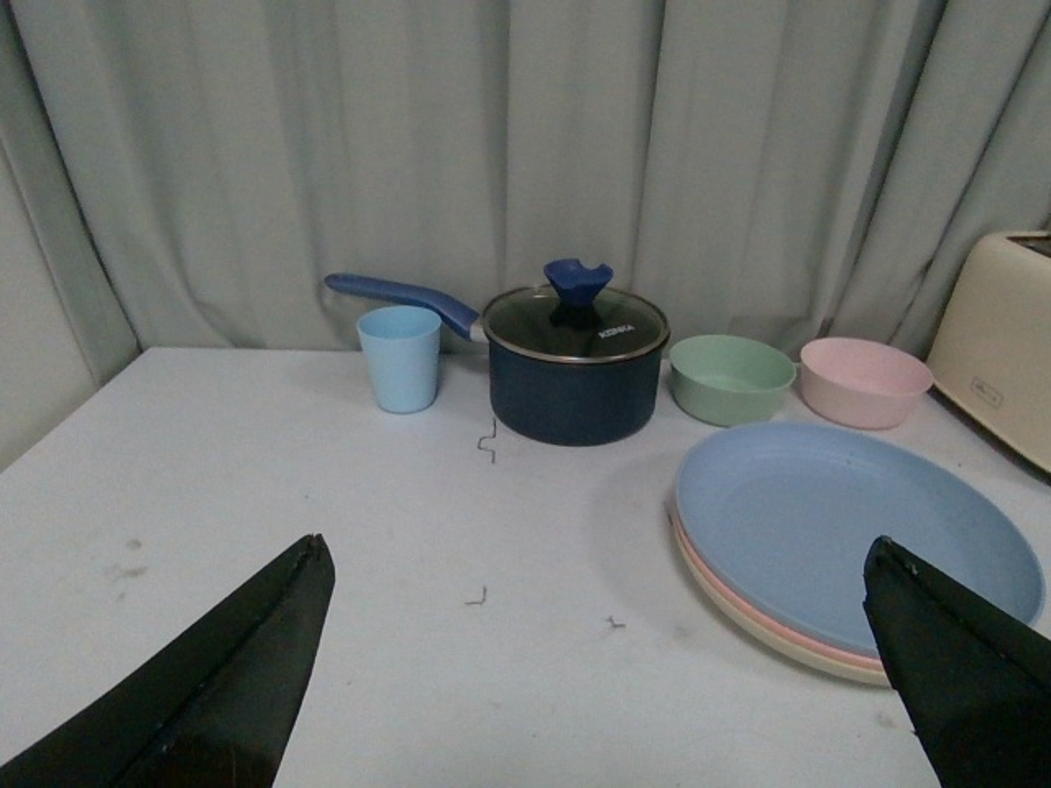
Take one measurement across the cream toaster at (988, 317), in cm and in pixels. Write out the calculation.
Physical size: about 18.2 cm
Opposite edges: (988, 235), (988, 430)
Size in pixels = 430 - 235 = 195 px
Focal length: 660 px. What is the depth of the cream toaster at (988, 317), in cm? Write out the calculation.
Distance = focal length * physical size / size in pixels = 660 * 18.2 / 195 = 61.6 cm
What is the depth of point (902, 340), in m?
0.692
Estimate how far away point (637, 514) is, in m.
0.500
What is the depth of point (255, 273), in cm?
65.3
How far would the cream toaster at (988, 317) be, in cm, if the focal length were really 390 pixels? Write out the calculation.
Distance = focal length * physical size / size in pixels = 390 * 18.2 / 195 = 36.4 cm
